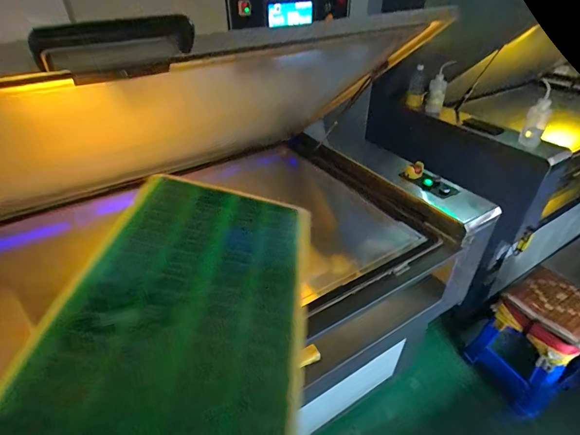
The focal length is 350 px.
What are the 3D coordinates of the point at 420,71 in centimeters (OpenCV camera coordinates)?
(64.6, -72.3, 173.7)

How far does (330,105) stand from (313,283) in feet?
1.943

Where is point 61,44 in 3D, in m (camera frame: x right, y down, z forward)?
(-0.274, -0.208, 0.422)

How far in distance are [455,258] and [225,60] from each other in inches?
33.63

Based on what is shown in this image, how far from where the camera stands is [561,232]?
2.083m

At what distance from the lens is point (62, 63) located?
431mm

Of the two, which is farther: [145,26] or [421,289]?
[421,289]

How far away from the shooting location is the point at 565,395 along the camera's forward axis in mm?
1862

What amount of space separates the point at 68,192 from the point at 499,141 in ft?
5.354

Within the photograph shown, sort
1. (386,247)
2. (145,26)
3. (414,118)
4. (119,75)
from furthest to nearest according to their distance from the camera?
(414,118)
(386,247)
(119,75)
(145,26)

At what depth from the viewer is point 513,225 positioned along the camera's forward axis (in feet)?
4.830

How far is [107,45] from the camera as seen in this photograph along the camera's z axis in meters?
0.450

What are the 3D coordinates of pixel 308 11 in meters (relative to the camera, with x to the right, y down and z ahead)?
(0.062, -0.686, 1.168)

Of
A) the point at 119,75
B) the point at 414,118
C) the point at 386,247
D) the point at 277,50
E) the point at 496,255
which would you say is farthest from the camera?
the point at 414,118

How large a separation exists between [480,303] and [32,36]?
2.084m

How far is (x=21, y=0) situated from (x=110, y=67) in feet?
0.442

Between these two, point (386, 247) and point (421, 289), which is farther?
point (386, 247)

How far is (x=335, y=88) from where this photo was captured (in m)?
1.044

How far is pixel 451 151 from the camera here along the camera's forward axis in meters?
1.942

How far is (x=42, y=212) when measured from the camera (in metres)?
1.083

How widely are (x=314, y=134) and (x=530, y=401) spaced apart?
4.742 feet

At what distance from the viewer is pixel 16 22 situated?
0.439 m
